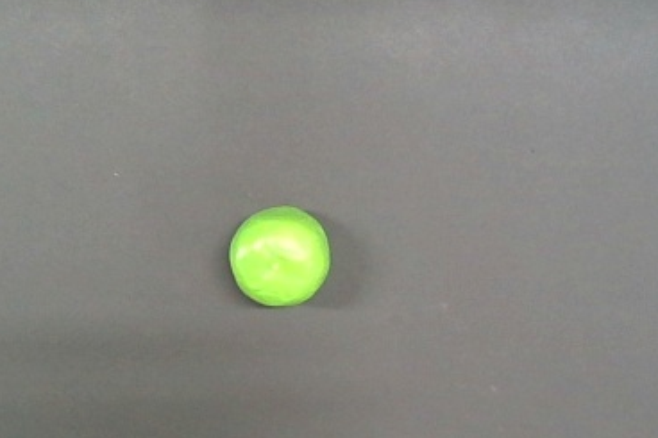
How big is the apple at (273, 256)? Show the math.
Physical span ≈ 7.8 cm
Edge pixels: (229, 256), (331, 256)
Span in the image = 331 - 229 = 102 px
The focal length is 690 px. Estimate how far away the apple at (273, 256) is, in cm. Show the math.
Distance from the camera = focal length · physical span / span in the image = 690 · 7.8 / 102 = 52.8 cm
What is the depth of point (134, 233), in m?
0.578
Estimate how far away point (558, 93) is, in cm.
55.2
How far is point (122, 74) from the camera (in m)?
0.551
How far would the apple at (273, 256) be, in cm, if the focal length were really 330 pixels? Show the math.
Distance from the camera = focal length · physical span / span in the image = 330 · 7.8 / 102 = 25.2 cm
